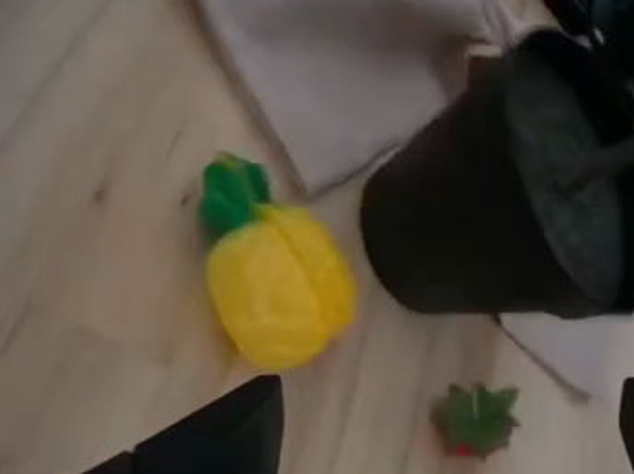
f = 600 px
**Side of the yellow plastic pineapple with respect to the end effector: left or right?**
left

**Side of the black plant pot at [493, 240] with respect to the end effector: left or right?**
right

**Teleop check — nudging the hand 190 millimeters forward, would it still be short of the black plant pot?**
no

**How far ahead of your fingertips is the yellow plastic pineapple, counting only the way the gripper faces?**
88 millimeters

**In the wrist camera's image, what's the vertical gap between the black plant pot and the gripper's pointing direction?**
3 millimeters up

